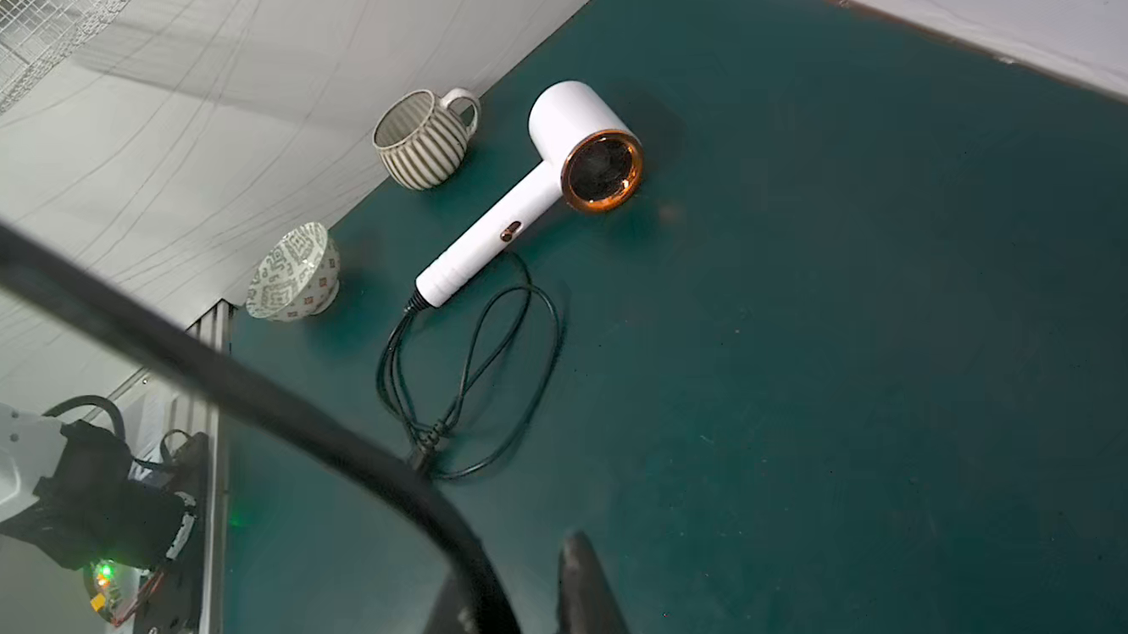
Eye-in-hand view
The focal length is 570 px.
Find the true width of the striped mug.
Roughly 12.4 cm.
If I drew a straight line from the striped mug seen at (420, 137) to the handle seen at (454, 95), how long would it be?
Just about 6.6 cm.
